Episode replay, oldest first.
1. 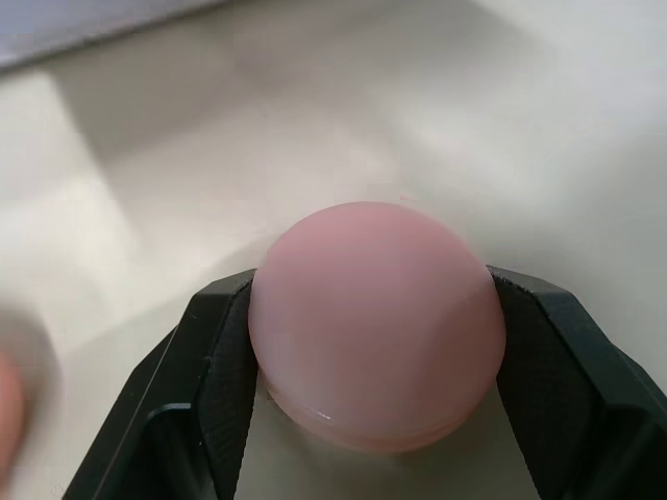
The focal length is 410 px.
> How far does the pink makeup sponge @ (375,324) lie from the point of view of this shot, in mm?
80 millimeters.
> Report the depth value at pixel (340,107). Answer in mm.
144 millimeters.
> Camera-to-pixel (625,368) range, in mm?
61 millimeters.
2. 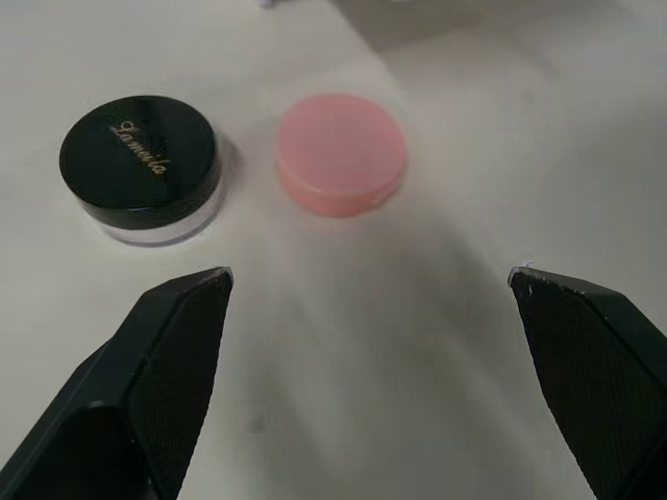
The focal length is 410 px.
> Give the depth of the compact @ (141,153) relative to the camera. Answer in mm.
147 millimeters.
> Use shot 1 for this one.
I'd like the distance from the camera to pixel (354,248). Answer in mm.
90 millimeters.
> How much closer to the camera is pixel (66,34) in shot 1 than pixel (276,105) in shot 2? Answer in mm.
49 millimeters.
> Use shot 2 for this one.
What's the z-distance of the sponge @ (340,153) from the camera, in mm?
172 millimeters.
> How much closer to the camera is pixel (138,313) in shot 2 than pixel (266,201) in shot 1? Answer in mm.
48 millimeters.
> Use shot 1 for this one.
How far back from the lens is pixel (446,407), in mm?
74 millimeters.
